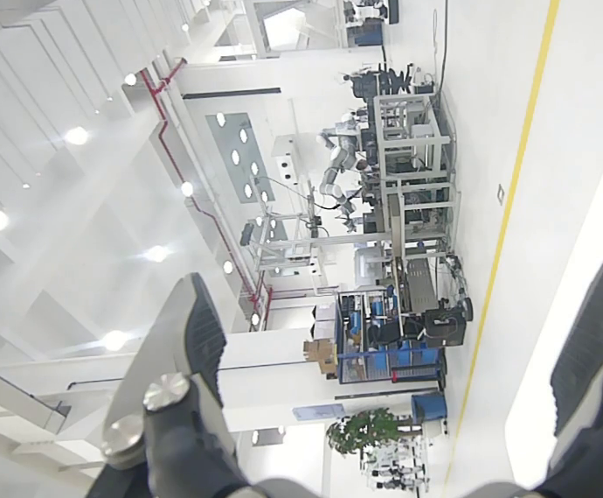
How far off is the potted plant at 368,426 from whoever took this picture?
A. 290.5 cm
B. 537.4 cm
B
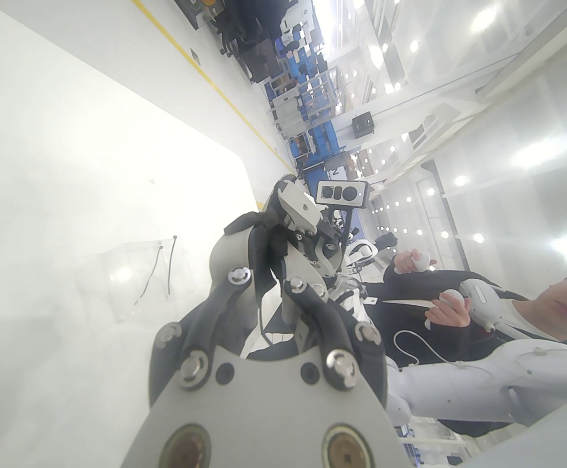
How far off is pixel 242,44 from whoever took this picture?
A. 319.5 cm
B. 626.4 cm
A
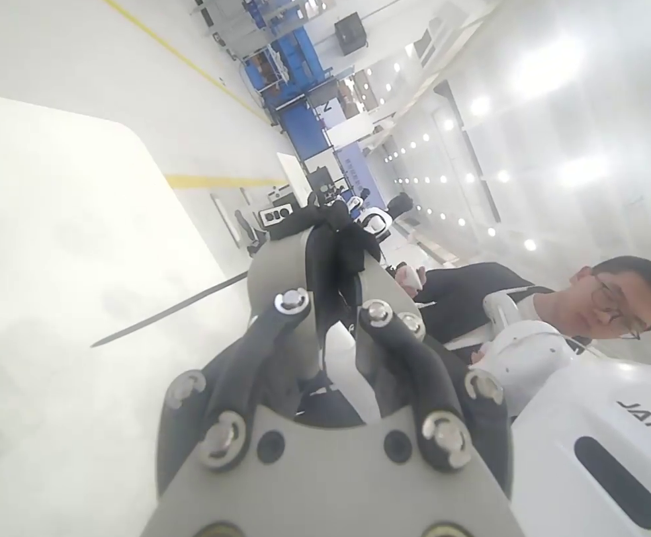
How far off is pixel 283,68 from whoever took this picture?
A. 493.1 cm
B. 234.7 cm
A
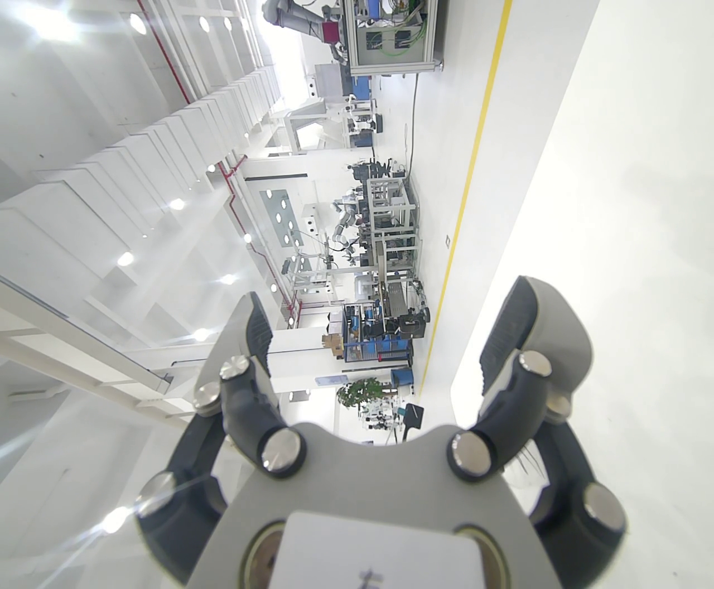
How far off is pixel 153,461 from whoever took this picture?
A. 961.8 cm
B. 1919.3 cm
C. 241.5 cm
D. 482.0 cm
D
